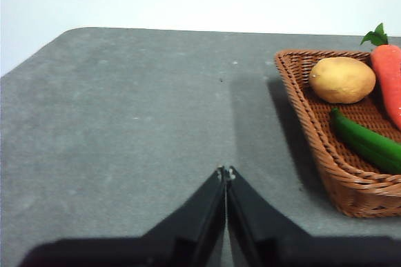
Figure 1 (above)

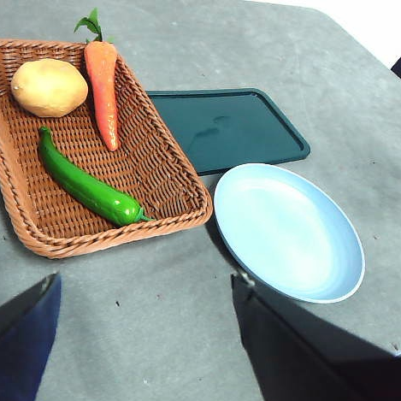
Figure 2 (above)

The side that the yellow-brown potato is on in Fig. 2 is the left.
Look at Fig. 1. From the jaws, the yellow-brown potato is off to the right as seen in the photo.
